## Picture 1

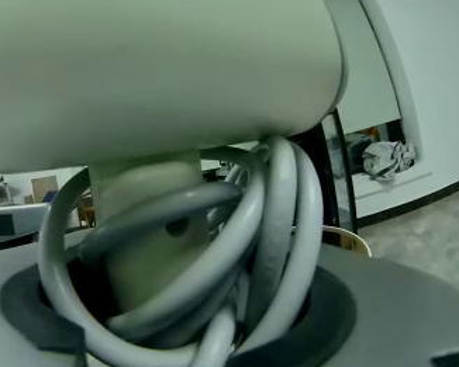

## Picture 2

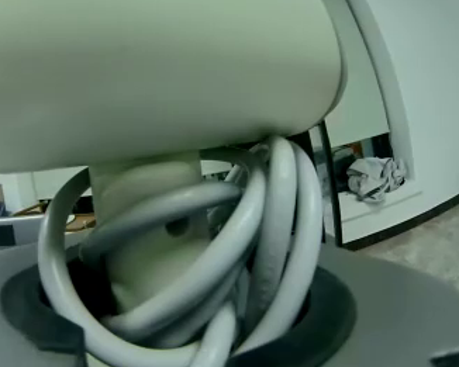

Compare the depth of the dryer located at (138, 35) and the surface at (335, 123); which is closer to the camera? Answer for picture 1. The dryer located at (138, 35)
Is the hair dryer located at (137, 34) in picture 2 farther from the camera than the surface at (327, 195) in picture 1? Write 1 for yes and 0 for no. 0
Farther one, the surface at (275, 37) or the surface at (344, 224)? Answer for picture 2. The surface at (344, 224)
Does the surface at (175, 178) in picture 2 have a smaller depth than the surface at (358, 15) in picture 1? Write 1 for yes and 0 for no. 1
